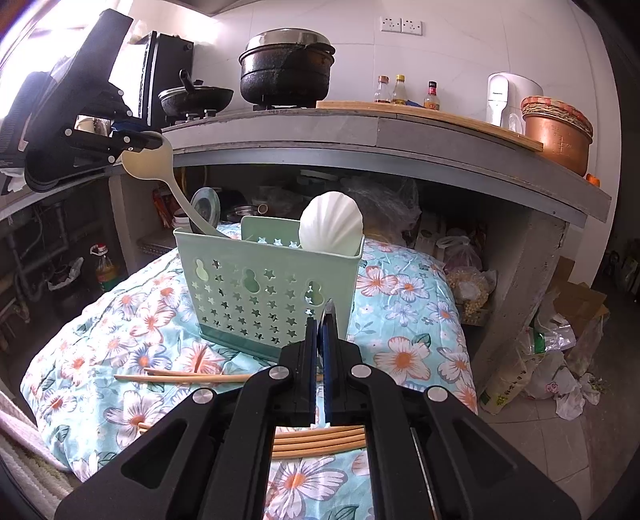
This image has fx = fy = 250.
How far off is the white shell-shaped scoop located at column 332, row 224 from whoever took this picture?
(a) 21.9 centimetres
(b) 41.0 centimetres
(a)
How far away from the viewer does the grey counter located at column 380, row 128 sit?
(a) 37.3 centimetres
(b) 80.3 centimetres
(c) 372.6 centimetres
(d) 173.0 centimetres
(a)
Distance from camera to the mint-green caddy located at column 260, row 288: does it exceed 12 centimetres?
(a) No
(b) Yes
(b)
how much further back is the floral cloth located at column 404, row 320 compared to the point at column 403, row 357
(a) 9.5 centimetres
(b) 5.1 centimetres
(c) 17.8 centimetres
(b)
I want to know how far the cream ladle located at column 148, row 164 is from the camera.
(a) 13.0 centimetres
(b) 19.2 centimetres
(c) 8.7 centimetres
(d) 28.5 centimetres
(b)
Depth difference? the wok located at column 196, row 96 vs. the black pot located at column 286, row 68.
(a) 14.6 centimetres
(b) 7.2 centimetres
(a)
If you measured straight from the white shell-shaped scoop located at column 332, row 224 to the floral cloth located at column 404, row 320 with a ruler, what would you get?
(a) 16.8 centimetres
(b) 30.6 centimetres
(a)
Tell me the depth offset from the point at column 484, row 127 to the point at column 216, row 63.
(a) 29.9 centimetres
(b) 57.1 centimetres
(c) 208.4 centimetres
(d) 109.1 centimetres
(b)
